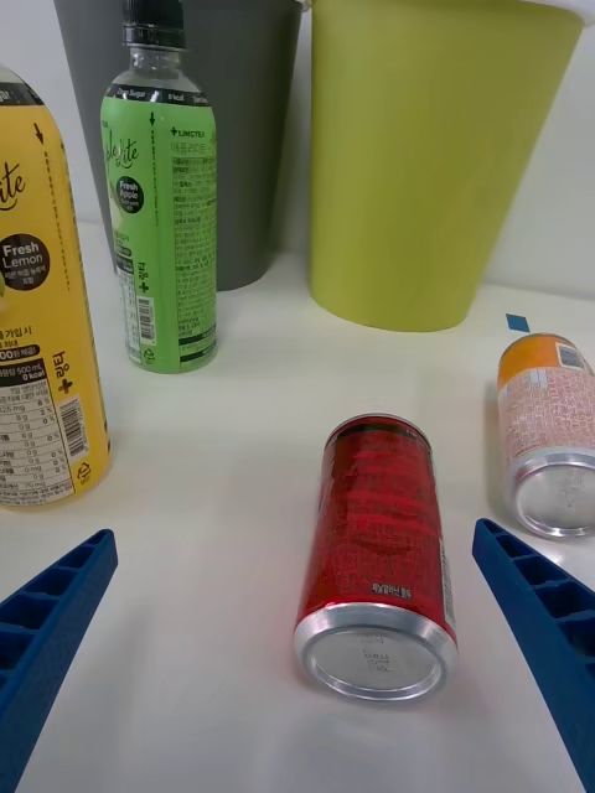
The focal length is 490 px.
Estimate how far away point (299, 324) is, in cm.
41.9
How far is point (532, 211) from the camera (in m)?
0.505
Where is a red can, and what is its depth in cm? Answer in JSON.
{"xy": [377, 544], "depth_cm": 16.2}
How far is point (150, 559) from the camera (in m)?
0.209
